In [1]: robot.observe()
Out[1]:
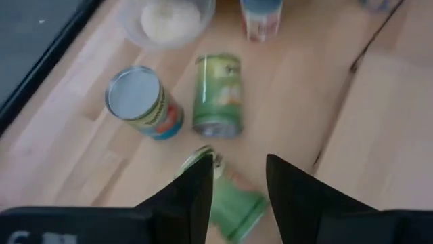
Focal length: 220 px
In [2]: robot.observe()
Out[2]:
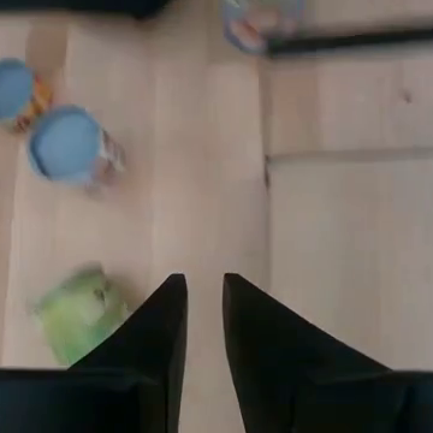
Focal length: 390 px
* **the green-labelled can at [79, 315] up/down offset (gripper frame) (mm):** down: 101
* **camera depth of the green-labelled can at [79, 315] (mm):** 274
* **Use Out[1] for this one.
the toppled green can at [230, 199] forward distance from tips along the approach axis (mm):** 93
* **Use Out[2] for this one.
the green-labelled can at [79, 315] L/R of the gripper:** left
